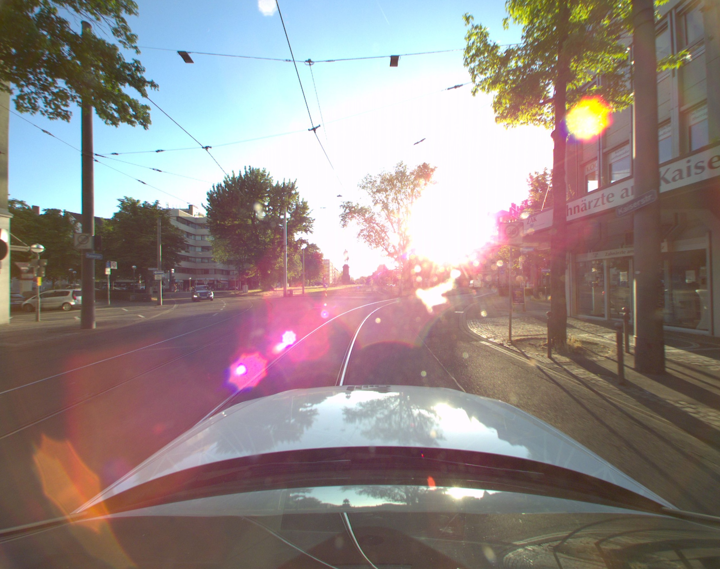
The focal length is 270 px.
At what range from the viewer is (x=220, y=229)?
134ft

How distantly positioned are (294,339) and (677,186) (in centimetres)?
938

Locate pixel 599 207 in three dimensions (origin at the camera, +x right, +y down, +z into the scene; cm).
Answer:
(635, -201, 729)

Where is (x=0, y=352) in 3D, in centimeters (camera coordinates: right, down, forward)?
(-920, 172, 679)

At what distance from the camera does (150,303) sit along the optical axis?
2628cm

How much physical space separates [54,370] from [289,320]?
696cm

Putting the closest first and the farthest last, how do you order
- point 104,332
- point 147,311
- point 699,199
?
1. point 699,199
2. point 104,332
3. point 147,311

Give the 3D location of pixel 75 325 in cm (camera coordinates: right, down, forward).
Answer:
(-1209, 177, 1126)

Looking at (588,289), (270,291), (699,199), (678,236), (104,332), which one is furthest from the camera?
(270,291)

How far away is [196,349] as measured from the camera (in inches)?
258

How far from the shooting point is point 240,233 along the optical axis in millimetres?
46227

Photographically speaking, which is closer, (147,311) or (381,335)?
(381,335)

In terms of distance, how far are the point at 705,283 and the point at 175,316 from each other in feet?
67.9

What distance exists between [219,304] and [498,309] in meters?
21.6

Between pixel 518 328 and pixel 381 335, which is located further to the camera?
pixel 518 328

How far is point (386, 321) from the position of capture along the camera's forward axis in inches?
442

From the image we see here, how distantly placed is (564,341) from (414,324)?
16.1 feet

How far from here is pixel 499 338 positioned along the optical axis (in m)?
7.48

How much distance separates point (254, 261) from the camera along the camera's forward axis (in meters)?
47.0

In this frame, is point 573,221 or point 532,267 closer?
point 573,221

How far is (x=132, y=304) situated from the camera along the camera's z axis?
24.3 metres

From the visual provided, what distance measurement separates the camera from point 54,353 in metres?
6.69

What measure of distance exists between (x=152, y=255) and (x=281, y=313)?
24742mm
